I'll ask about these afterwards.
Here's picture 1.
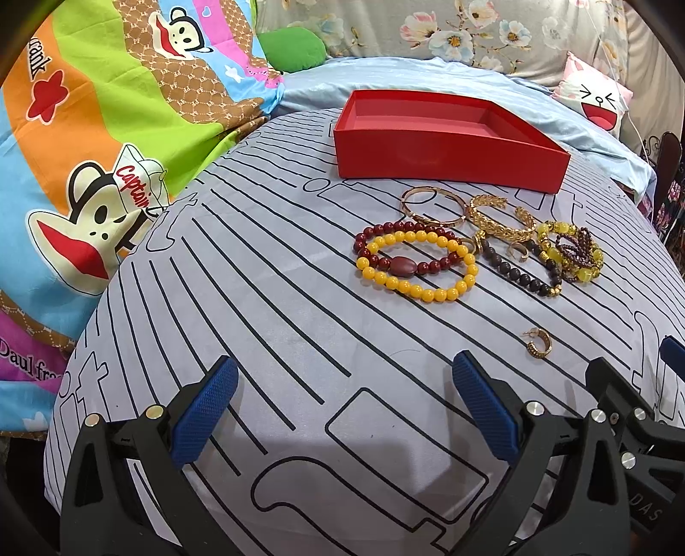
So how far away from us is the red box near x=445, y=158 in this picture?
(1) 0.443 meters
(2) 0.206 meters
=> (2) 0.206 meters
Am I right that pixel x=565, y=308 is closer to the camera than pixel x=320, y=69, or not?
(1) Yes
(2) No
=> (1) Yes
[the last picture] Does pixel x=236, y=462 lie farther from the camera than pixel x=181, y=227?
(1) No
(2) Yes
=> (1) No
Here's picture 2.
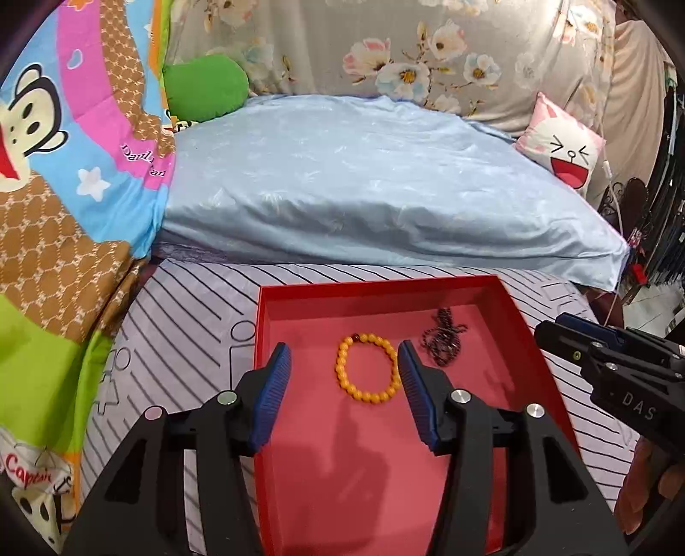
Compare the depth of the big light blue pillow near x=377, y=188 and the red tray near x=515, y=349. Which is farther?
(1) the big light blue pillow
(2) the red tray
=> (1) the big light blue pillow
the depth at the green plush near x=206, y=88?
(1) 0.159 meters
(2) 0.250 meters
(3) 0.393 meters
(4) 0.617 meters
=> (4) 0.617 meters
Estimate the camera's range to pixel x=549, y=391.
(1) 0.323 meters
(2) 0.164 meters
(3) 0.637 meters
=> (2) 0.164 meters
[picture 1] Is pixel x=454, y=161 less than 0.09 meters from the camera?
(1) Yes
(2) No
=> (2) No
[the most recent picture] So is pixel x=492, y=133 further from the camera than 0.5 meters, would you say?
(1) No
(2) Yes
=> (2) Yes
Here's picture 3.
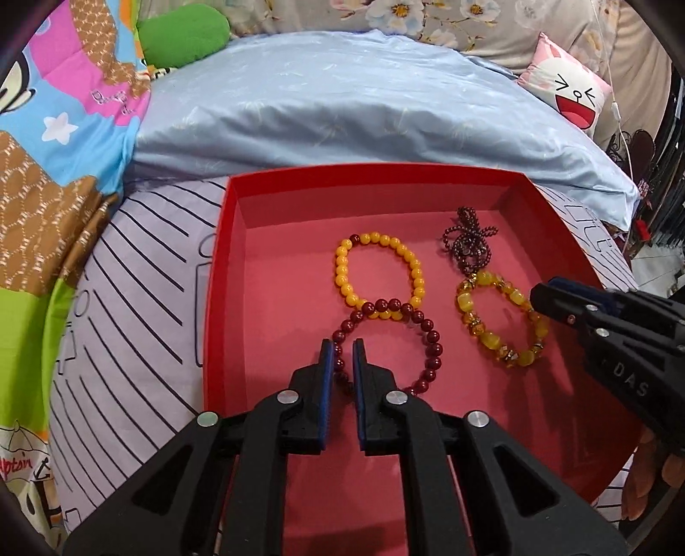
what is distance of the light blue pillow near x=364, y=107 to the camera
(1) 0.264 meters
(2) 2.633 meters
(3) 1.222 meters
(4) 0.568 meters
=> (1) 0.264 meters
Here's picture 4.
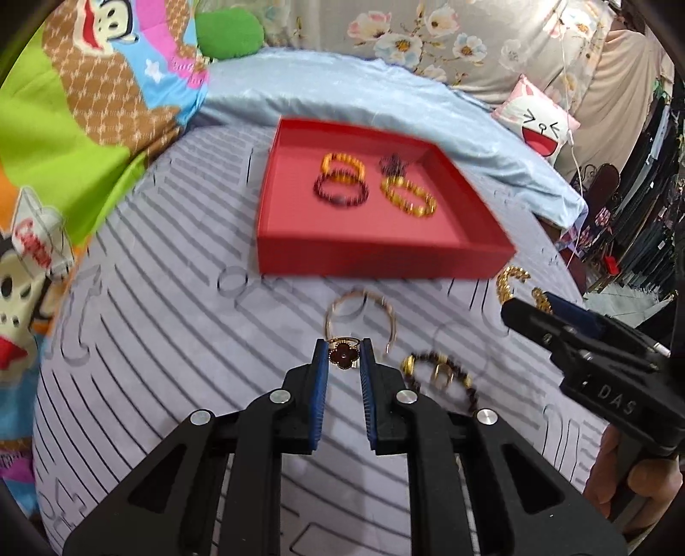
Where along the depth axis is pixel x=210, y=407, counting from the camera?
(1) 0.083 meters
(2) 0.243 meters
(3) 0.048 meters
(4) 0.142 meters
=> (4) 0.142 meters
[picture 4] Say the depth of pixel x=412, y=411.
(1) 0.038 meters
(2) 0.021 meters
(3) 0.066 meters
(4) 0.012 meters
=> (3) 0.066 meters
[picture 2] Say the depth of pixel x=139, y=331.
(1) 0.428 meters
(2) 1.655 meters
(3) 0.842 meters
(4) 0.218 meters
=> (4) 0.218 meters
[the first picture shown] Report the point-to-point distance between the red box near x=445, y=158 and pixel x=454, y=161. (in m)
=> 0.009 meters.
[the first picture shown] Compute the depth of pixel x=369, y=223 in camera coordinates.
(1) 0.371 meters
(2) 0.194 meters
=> (2) 0.194 meters
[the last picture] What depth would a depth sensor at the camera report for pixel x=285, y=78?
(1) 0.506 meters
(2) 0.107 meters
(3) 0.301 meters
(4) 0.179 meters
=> (1) 0.506 meters
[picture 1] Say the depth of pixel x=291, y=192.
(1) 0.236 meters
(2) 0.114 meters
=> (1) 0.236 meters
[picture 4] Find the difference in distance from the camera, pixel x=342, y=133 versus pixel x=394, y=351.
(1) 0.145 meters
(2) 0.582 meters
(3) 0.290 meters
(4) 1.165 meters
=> (1) 0.145 meters
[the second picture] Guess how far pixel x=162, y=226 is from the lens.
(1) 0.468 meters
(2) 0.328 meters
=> (2) 0.328 meters
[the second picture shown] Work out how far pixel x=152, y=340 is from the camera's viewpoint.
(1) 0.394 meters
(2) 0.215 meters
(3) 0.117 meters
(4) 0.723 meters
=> (2) 0.215 meters
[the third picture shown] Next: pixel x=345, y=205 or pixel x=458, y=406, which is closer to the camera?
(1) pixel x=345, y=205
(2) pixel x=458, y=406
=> (2) pixel x=458, y=406
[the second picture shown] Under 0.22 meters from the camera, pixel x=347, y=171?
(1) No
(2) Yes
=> (1) No
